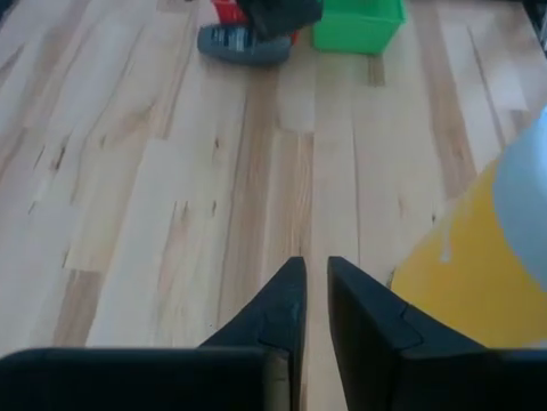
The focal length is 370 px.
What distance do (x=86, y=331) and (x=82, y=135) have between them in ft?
0.672

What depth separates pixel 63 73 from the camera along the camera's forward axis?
0.437m

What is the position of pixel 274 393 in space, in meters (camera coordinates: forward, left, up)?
(0.037, 0.000, -0.019)

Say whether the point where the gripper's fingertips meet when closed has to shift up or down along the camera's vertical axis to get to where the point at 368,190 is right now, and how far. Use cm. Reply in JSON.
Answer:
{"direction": "up", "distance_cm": 3.6}

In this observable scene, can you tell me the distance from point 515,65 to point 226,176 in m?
0.418

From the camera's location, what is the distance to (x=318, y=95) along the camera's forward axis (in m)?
0.436

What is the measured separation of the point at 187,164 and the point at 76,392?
356 mm

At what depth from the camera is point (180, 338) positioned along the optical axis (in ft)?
0.976

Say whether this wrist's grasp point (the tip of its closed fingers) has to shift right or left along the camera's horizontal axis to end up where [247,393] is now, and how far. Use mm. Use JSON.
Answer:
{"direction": "left", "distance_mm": 17}

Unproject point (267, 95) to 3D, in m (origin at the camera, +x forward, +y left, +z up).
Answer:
(0.432, 0.007, 0.128)

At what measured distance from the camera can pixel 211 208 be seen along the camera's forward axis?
0.356m

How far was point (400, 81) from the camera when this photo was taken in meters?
0.454

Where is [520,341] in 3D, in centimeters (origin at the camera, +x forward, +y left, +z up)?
(16.1, -11.2, -6.2)

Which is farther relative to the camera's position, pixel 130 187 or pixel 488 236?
pixel 130 187

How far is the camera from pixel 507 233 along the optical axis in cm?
14.1

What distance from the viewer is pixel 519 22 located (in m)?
0.529

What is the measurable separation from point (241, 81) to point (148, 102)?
0.109 metres

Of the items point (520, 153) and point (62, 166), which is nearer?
point (520, 153)

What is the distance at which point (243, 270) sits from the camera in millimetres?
328

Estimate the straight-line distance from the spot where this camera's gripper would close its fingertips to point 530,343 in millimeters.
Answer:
117

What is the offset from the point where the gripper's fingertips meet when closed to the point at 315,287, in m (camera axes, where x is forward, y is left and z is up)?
(0.213, -0.022, -0.051)

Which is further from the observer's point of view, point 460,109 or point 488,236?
point 460,109

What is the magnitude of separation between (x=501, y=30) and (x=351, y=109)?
291 millimetres

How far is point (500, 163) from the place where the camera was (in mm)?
156

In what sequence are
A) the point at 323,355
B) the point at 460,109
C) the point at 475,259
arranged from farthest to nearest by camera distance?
the point at 460,109
the point at 323,355
the point at 475,259

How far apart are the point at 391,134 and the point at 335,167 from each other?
0.083 meters

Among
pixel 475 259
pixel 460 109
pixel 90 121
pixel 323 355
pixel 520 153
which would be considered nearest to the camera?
pixel 520 153
